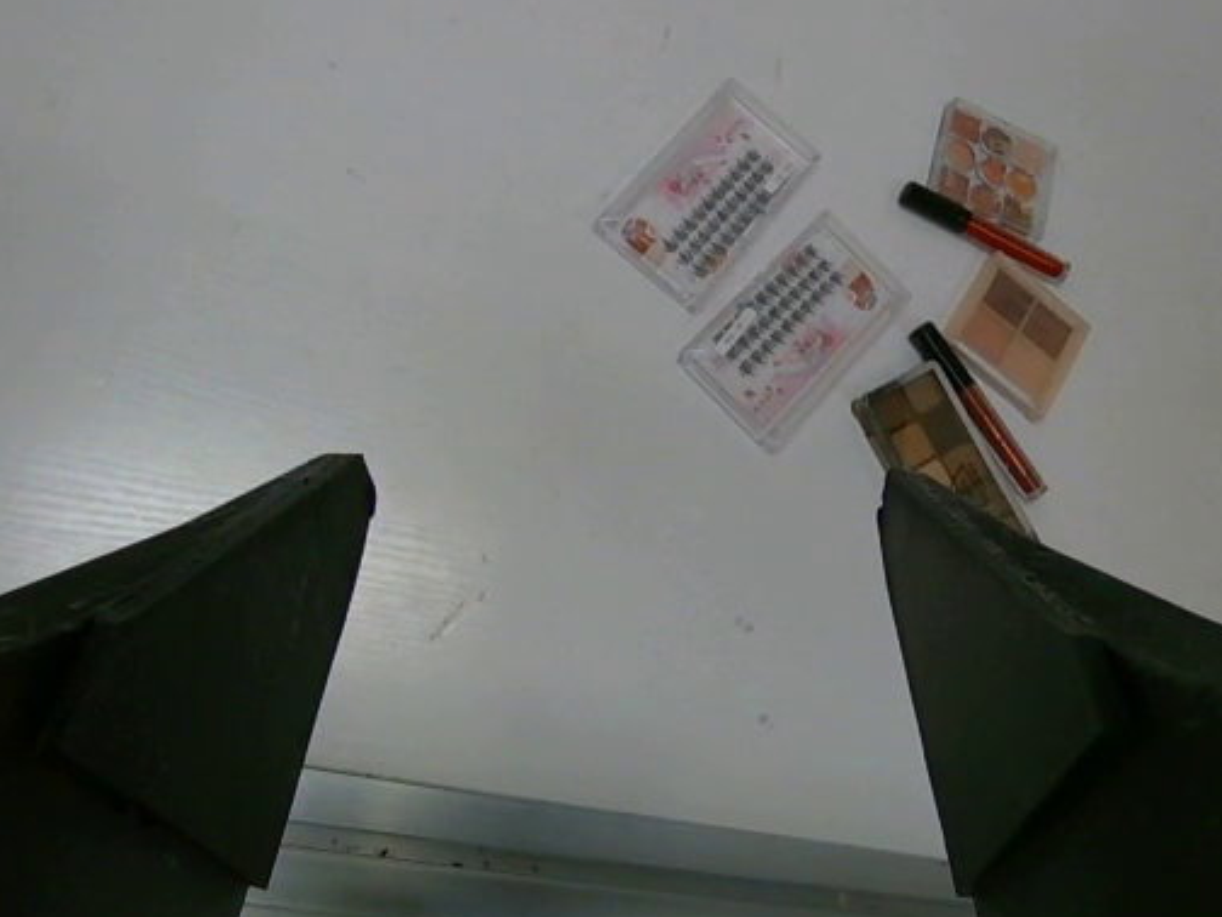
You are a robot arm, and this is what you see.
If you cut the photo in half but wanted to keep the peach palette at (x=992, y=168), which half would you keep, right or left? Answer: right
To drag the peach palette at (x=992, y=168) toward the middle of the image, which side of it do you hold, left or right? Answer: left
